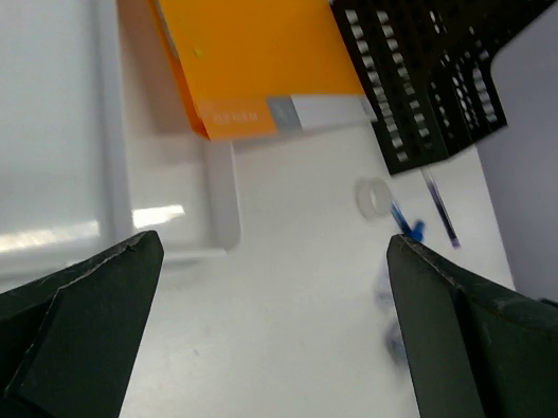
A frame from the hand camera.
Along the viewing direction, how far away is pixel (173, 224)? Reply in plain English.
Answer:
About 13.8in.
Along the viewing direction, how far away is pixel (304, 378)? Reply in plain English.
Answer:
About 16.3in.
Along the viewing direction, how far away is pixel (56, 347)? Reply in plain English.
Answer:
About 3.4in.
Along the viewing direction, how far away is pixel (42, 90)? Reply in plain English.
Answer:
About 11.7in.
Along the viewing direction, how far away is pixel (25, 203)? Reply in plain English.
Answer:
About 11.0in.
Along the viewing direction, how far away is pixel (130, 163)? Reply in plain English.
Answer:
About 13.2in.
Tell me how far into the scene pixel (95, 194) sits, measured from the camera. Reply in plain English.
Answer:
Maybe 12.3in.
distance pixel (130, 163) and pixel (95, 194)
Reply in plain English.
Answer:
About 1.5in.
